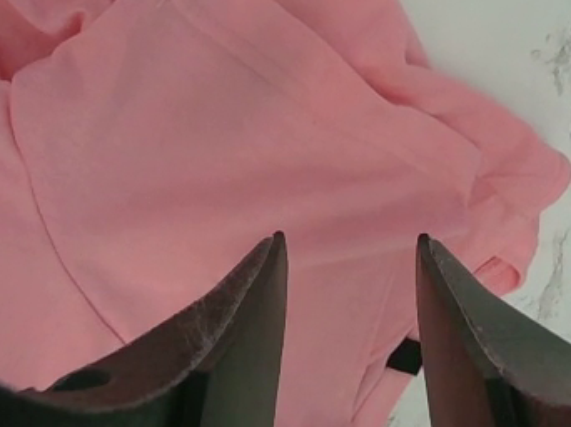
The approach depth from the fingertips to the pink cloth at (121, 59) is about 0.083 m.
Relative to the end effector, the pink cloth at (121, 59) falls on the left.
